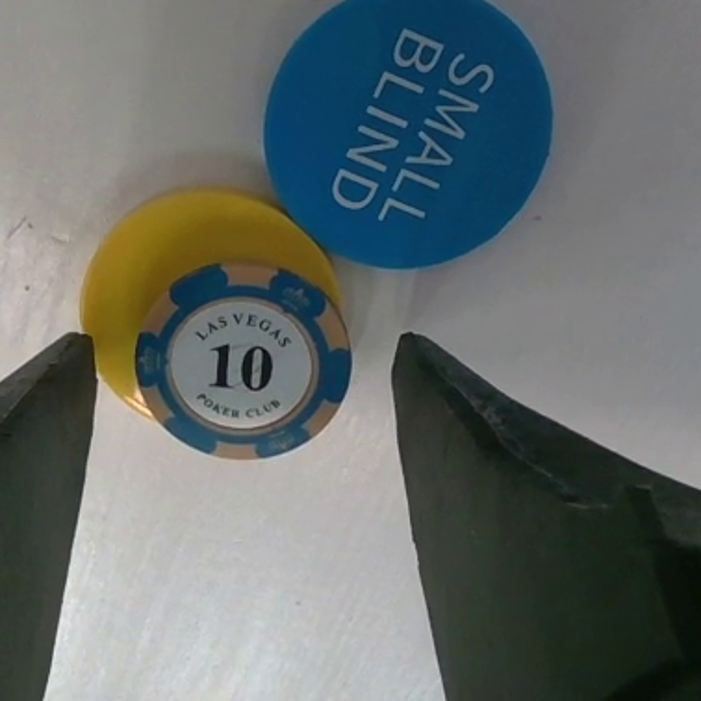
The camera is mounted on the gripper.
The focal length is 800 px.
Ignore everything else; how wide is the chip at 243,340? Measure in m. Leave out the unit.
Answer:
0.038
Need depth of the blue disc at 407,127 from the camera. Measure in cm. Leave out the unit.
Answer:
13.8
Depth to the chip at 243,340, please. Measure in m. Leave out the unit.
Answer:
0.139
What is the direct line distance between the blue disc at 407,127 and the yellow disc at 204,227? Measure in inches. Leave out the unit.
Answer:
1.5
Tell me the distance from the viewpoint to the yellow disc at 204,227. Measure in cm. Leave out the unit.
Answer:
14.2
